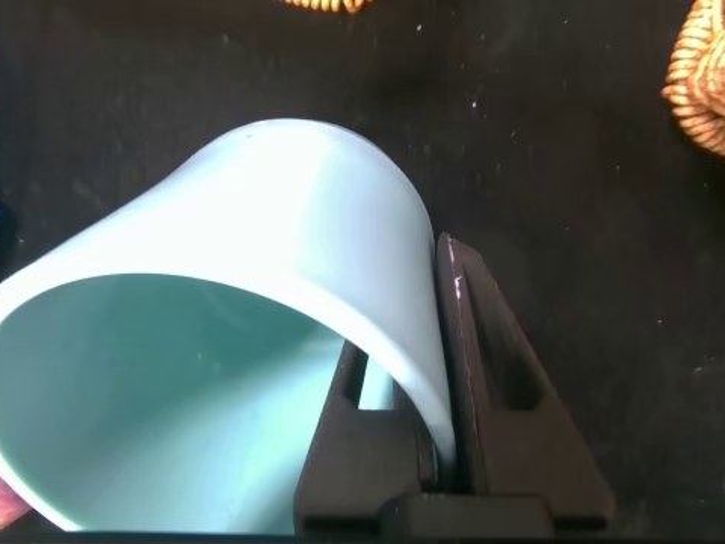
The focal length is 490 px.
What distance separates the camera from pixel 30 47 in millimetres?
178

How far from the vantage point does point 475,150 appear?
0.529 ft

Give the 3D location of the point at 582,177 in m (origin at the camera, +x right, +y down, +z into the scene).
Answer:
(0.072, -0.031, 0.158)

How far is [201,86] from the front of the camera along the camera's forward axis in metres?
0.17

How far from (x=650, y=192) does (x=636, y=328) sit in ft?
0.15

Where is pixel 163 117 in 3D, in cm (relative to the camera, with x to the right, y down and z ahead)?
(-6.9, -5.4, 17.6)

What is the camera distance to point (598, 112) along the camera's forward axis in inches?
6.01

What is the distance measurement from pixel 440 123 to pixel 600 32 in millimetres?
55

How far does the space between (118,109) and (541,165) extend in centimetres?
14.8

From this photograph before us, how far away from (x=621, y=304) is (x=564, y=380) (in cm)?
3.4

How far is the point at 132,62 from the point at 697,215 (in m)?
0.20

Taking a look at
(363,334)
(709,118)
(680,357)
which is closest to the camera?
(363,334)

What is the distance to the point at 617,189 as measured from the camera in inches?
6.18

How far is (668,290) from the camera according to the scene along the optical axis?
0.16 metres

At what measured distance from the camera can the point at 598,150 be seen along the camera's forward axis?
15.5cm

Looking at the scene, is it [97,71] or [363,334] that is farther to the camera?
[97,71]

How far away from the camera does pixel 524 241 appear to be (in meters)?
0.17

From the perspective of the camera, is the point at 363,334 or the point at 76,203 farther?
the point at 76,203

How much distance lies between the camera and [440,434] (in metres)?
0.07

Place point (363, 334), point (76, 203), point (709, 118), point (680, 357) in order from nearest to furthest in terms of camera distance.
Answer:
point (363, 334) → point (709, 118) → point (680, 357) → point (76, 203)

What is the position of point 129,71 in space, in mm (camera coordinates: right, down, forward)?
(-81, -69, 174)
